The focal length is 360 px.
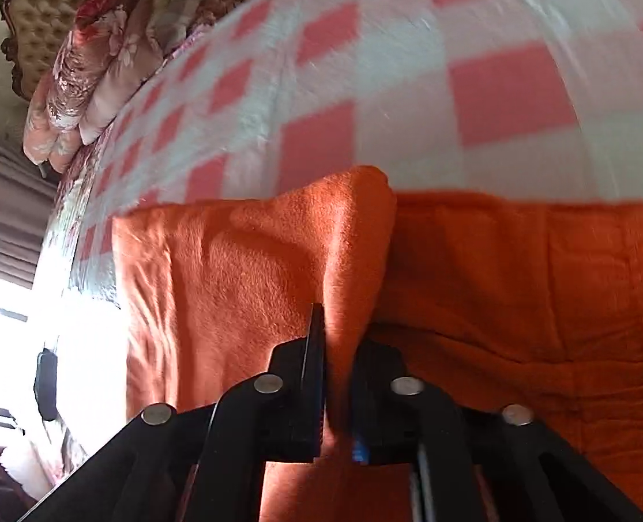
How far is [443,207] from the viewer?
0.127m

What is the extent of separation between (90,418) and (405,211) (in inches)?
17.30

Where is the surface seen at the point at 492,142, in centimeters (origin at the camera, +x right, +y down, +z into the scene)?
(7.6, -5.2, 13.9)

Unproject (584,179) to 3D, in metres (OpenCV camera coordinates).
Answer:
(0.104, -0.030, 0.111)

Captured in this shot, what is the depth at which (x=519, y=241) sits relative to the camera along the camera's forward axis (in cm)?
11.0

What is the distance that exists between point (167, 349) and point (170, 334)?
15 mm

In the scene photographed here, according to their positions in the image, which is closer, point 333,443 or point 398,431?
point 398,431

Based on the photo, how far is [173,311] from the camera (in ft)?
0.612

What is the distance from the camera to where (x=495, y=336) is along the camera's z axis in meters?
0.112

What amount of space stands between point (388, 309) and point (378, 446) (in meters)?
0.071

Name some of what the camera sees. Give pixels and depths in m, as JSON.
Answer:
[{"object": "checked bed cover", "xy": [507, 89], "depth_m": 0.138}]

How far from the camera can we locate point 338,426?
93mm

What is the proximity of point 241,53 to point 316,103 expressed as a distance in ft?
0.540

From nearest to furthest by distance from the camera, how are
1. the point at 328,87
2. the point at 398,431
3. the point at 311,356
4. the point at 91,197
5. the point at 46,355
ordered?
the point at 398,431 → the point at 311,356 → the point at 328,87 → the point at 91,197 → the point at 46,355

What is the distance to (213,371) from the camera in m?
0.167

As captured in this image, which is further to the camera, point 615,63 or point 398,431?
point 615,63

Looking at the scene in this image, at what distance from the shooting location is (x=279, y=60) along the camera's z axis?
0.858 ft

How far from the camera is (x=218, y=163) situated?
27.0 centimetres
